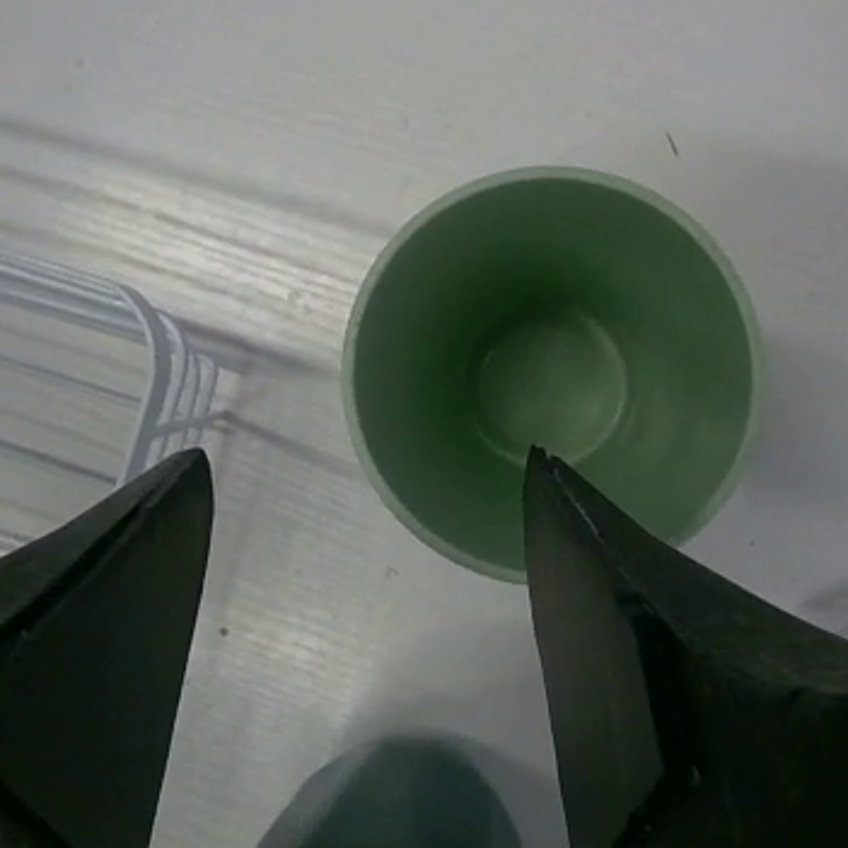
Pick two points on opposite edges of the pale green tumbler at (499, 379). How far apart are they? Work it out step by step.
Physical size: about 8.6 cm
Endpoints: (346, 416), (753, 319)
Size in pixels = sqrt((753 - 346)^2 + (416 - 319)^2) = 418 px
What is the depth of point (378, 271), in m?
0.203
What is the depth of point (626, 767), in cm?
8.0
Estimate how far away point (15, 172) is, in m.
0.354
